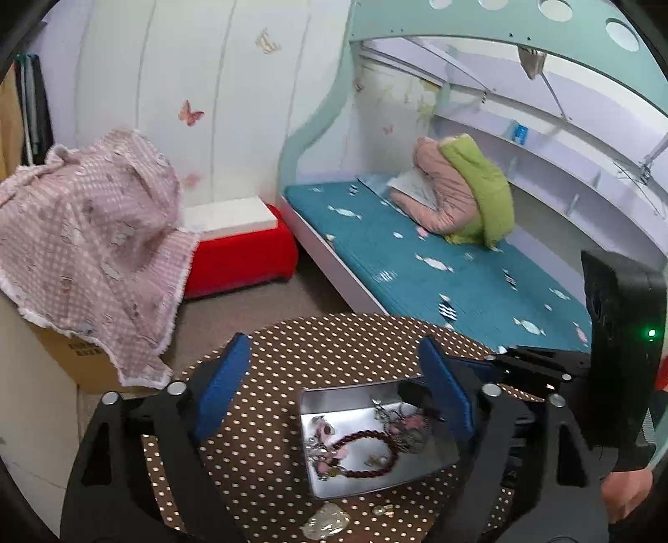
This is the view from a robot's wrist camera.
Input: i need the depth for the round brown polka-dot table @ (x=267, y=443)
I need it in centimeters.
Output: 20.0
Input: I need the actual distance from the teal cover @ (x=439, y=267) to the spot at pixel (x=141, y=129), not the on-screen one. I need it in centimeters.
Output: 149.7
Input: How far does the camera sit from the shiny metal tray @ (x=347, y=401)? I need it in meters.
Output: 0.218
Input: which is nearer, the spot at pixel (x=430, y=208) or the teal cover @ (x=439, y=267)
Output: teal cover @ (x=439, y=267)
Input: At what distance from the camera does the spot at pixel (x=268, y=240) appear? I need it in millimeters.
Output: 1176
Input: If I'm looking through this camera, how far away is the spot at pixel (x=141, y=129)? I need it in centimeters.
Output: 79.7
